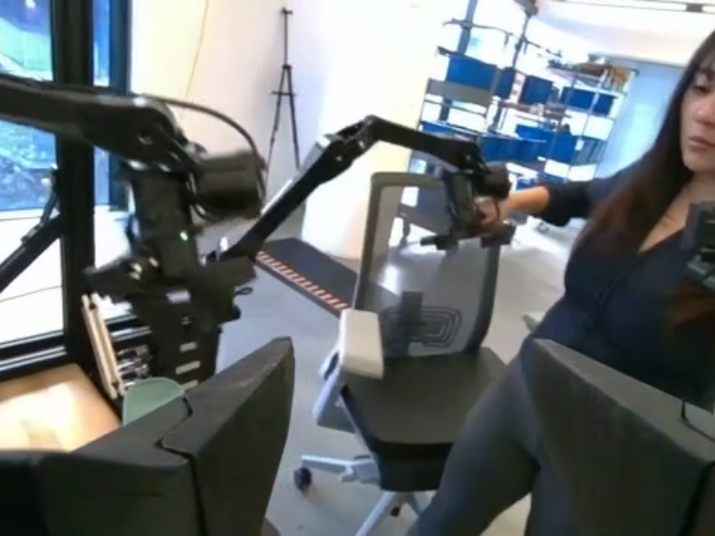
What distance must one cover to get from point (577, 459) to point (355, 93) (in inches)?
146.77

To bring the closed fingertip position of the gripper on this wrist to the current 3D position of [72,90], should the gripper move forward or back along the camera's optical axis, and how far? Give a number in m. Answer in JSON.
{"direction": "forward", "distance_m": 0.359}

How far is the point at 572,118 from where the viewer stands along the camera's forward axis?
4.051 meters

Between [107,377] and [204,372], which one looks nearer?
[107,377]

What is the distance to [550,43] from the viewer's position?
395.9 cm

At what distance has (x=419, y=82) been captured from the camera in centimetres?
352.1

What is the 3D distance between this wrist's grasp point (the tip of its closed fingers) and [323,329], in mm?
2615

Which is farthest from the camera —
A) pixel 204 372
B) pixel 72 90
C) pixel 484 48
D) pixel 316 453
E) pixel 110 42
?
pixel 484 48

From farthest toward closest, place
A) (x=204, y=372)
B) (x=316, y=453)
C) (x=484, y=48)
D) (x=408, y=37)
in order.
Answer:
(x=484, y=48), (x=408, y=37), (x=316, y=453), (x=204, y=372)

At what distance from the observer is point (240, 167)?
1.727 ft

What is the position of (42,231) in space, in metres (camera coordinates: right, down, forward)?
(-0.408, -0.047, 0.620)

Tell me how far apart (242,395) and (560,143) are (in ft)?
14.775

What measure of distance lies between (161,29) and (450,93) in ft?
7.085

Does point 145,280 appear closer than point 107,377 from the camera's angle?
Yes

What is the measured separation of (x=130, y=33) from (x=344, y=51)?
4.646 feet

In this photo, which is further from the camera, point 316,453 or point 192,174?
point 316,453

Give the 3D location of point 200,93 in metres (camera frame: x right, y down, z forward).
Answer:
(-0.984, -1.095, 3.017)

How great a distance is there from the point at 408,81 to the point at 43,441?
3.423 meters

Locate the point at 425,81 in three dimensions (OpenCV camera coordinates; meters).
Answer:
(0.494, -1.362, 3.518)

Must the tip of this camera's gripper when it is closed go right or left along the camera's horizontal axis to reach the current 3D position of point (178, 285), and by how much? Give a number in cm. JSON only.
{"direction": "left", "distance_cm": 20.2}

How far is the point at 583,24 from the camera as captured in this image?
3.887m

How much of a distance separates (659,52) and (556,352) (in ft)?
15.734

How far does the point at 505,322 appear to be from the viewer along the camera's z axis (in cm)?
298.8

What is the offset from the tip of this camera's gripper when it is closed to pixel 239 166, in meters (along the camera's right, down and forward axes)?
(-0.139, -0.131, 0.417)

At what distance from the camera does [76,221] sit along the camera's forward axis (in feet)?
2.087

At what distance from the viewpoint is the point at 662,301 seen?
57.6cm

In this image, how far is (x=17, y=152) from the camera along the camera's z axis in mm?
2757
